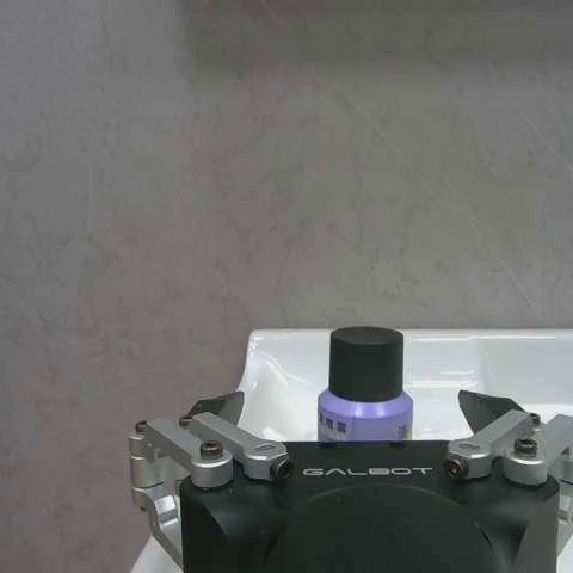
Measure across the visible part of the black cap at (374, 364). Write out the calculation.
Actual size ~ 3.3 cm
Edges: (330, 364), (402, 364)
Size in the image = 402 - 330 = 72 px
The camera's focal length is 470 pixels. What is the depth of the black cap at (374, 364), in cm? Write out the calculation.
Depth = focal length * actual size / size in the image = 470 * 3.3 / 72 = 21.5 cm
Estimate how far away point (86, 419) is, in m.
0.480
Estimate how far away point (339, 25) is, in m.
0.419
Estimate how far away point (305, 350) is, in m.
0.441
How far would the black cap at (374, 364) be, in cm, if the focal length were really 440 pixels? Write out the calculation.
Depth = focal length * actual size / size in the image = 440 * 3.3 / 72 = 20.2 cm
